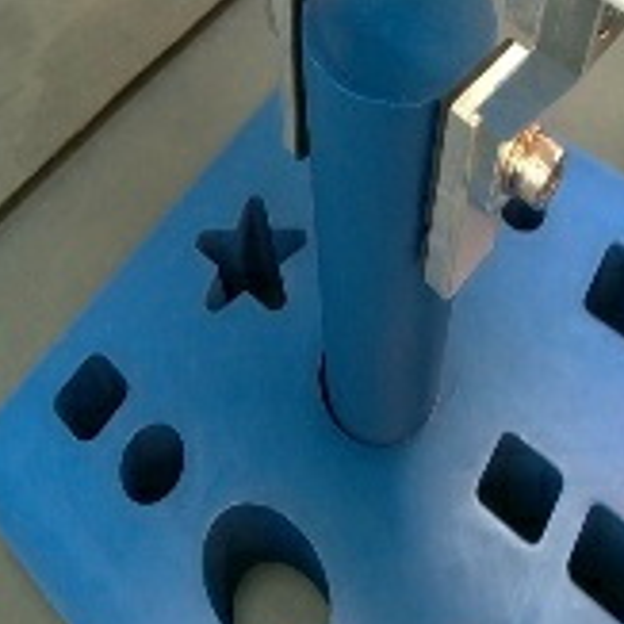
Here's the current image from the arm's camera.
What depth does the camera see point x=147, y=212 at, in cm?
32.1 cm
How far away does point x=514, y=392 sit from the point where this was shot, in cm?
20.9 cm
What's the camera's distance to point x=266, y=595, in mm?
235 mm
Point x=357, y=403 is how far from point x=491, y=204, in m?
0.079 m
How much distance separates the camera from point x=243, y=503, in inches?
7.9 in
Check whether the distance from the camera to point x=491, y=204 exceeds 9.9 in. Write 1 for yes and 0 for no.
0
